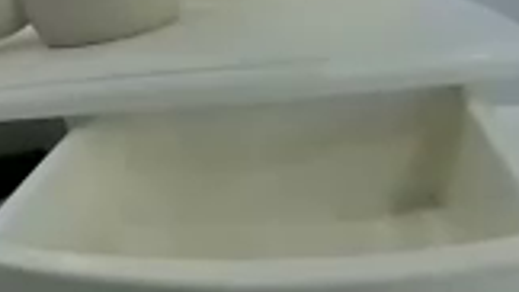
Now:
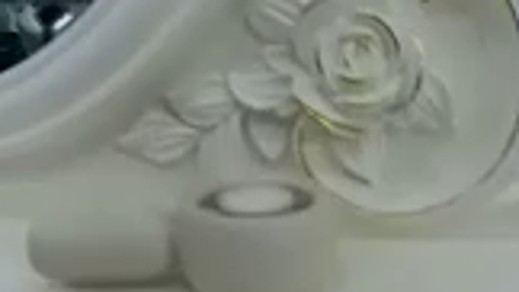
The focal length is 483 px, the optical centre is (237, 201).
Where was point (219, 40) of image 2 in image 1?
out of view
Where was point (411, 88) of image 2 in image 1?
out of view
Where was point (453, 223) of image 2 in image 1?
out of view
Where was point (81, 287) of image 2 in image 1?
out of view
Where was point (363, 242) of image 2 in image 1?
out of view
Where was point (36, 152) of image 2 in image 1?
out of view
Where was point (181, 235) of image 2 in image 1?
out of view
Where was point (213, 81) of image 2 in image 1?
out of view
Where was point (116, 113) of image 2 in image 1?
out of view
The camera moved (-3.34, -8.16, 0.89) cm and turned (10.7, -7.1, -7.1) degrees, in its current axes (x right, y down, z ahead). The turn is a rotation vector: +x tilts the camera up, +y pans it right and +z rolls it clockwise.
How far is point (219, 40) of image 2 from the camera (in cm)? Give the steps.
Same point in image 1: out of view, so can't triangulate
Depth by eye ≈ 24.1 cm
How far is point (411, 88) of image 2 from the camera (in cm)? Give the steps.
Same point in image 1: out of view, so can't triangulate
Depth by eye ≈ 21.1 cm
